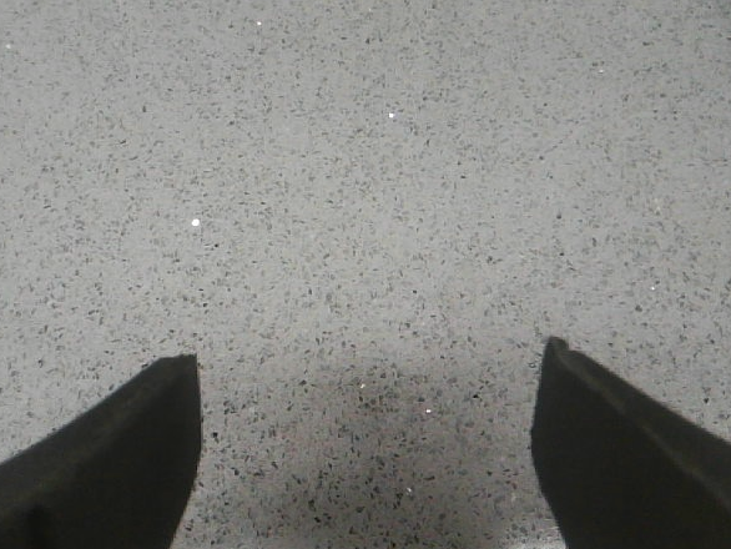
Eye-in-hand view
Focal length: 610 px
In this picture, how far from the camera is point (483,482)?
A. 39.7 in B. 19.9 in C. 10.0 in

C. 10.0 in

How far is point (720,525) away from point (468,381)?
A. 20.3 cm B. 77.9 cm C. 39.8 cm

A. 20.3 cm

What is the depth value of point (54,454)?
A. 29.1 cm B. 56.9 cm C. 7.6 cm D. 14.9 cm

C. 7.6 cm

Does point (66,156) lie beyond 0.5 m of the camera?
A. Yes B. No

B. No

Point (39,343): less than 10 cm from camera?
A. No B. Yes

A. No

